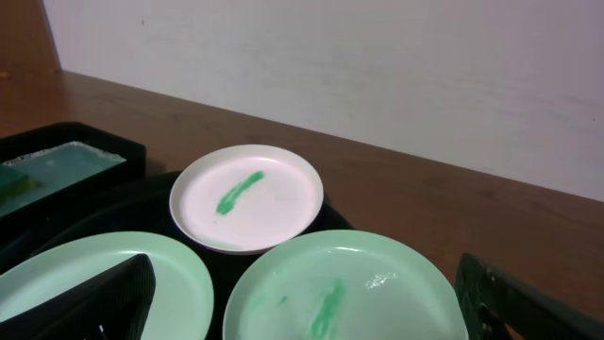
Input: How far should the hand move laterally to line up with the green-smeared plate at pixel (343, 284)?
Output: 4.1 cm right
Input: Please estimate how far the green-smeared plate at pixel (343, 284) lies ahead of the gripper tips along its pointing axis.
Output: 14.8 cm
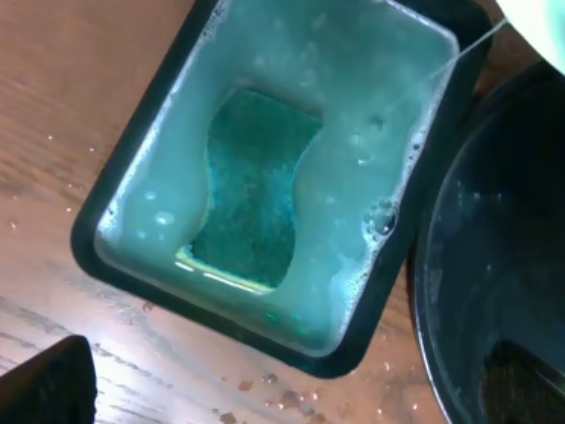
Input: How far should the hand move laterally to line up with the dark green sponge at pixel (260, 131)?
Output: 1.9 cm left
Input: Please estimate how far the dark green sponge at pixel (260, 131) lies ahead of the gripper tips along its pointing axis.
Output: 23.9 cm
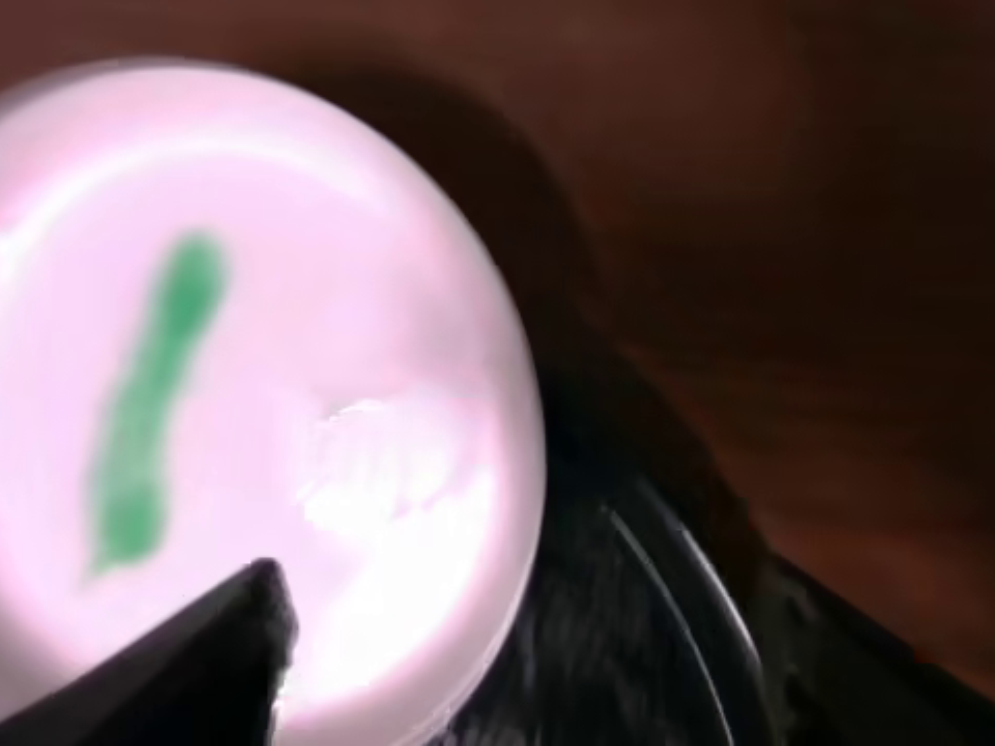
Input: How far should the hand move laterally to line up with the white plate at pixel (181, 287)?
Output: 8.9 cm left
Input: Please estimate how far the white plate at pixel (181, 287) lies ahead of the gripper tips along its pointing axis.
Output: 10.0 cm
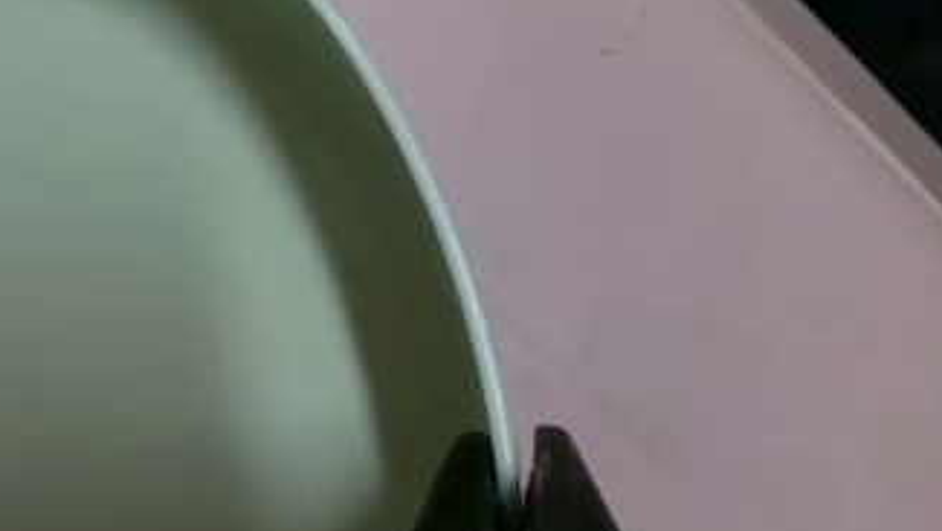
Input: How far should the hand move laterally to line up with the white plate at pixel (39, 369)?
Output: 6.9 cm left
Input: Please estimate how far the white plate at pixel (39, 369) lies ahead of the gripper tips along its pointing axis.
Output: 4.2 cm
